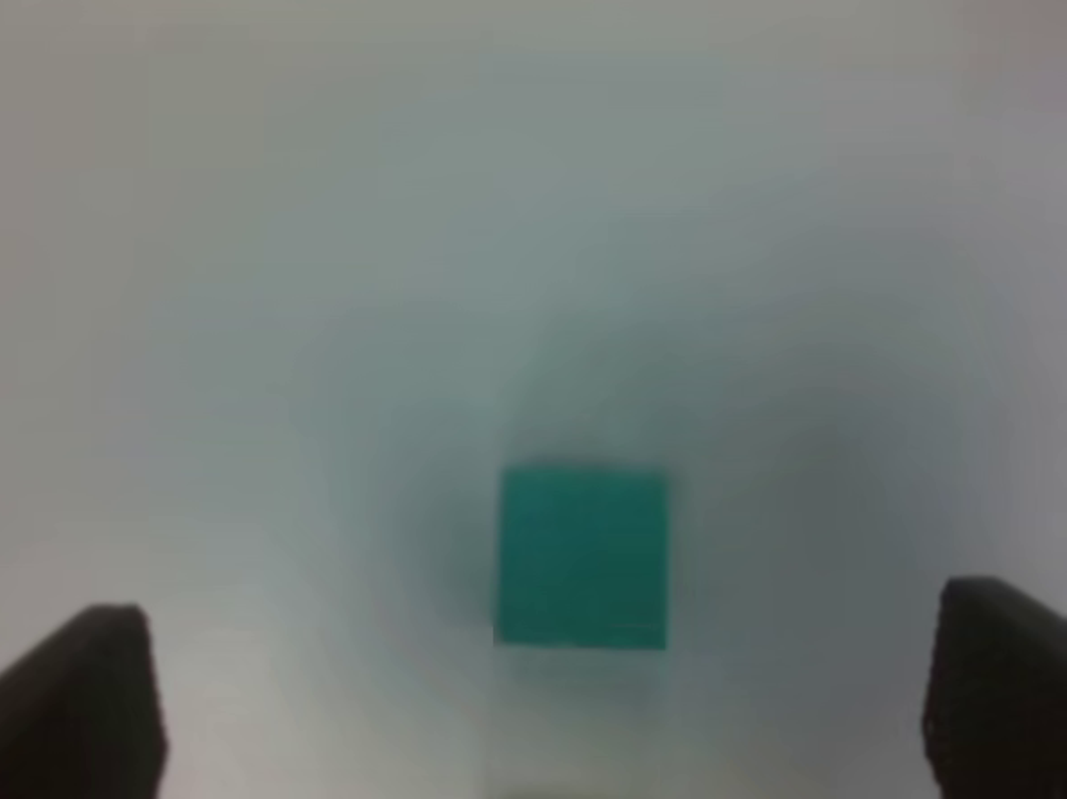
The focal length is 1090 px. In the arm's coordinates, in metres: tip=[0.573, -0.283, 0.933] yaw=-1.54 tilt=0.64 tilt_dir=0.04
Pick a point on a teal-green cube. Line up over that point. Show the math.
Teal-green cube: pixel (583, 558)
Going straight down, the gripper lands at: (487, 639)
Offset right in the image ≈ 0.022 m
Offset up in the image ≈ 0.018 m
Image right, in the arm's axes = (cos(yaw), sin(yaw)) = (cos(-1.54), sin(-1.54)) = (0.031, -1.000)
Image up, in the arm's axes = (-sin(yaw), cos(yaw)) = (1.000, 0.031)
Move = offset right × image right + offset up × image up = 0.022 × (0.031, -1.000) + 0.018 × (1.000, 0.031) = (0.019, -0.021) m
Target = tip + move = (0.573, -0.283) + (0.019, -0.021) = (0.592, -0.304) m
Distance to move = √(0.019² + (-0.021)²) = 0.028 m
Lined up before moving (within 0.02 m)? 0.028 ≥ 0.02, so no
